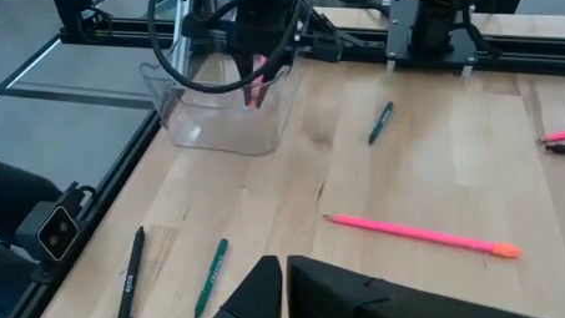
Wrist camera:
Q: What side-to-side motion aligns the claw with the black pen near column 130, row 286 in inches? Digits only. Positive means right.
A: -5.0
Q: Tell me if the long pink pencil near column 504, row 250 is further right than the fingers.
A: Yes
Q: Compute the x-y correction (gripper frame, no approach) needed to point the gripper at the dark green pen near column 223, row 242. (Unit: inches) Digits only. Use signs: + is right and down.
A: [-1.5, 5.0]
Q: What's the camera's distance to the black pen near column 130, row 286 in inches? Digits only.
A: 15.3
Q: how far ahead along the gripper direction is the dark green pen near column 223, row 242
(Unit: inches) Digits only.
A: 11.1
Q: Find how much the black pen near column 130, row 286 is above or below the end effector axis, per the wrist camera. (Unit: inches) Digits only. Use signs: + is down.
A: 6.0
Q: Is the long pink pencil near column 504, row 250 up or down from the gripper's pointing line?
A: down
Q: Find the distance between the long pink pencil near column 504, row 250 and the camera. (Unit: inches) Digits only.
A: 15.2
